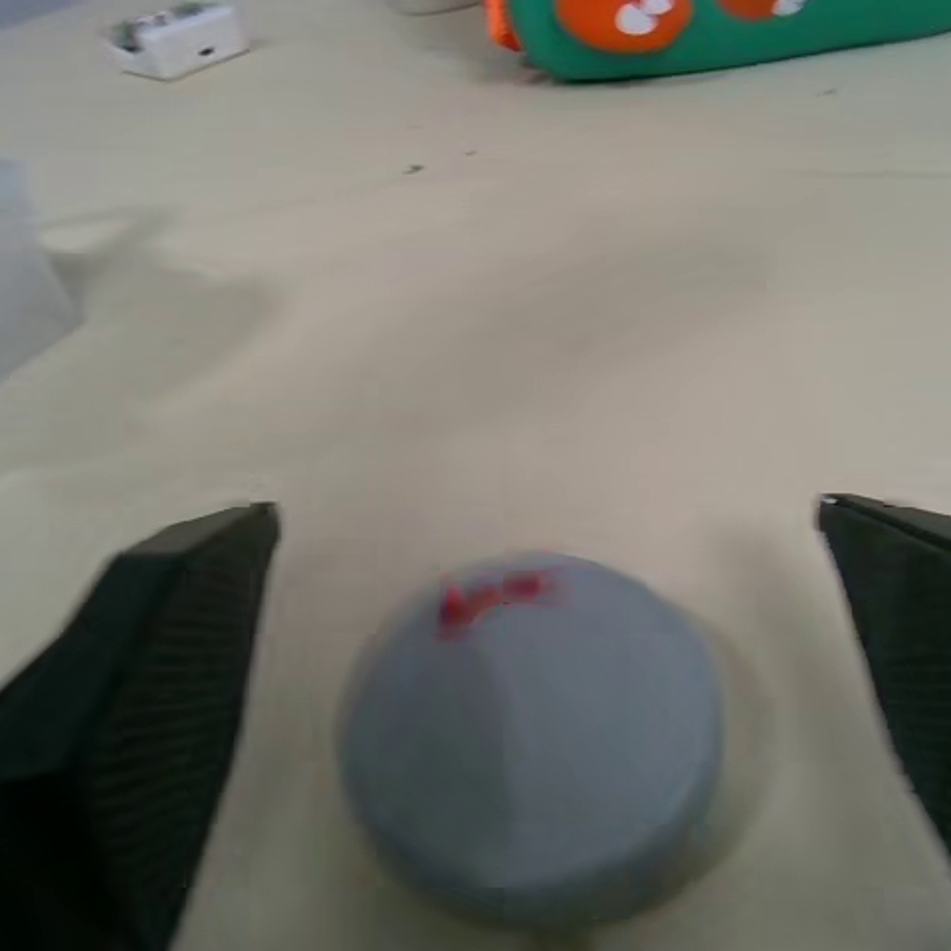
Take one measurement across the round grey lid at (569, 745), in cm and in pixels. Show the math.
True size ≈ 4.7 cm
Edges: (342, 714), (721, 767)
Apparent size = √((721 - 342)² + (767 - 714)²) = 383 px
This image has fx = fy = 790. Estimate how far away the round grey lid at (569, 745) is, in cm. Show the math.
Distance = focal length · true size / apparent size = 790 · 4.7 / 383 = 9.7 cm
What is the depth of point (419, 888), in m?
0.091
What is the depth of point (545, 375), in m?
0.181
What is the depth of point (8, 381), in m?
0.229
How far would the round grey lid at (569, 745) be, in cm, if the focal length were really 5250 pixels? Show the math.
Distance = focal length · true size / apparent size = 5250 · 4.7 / 383 = 64.4 cm
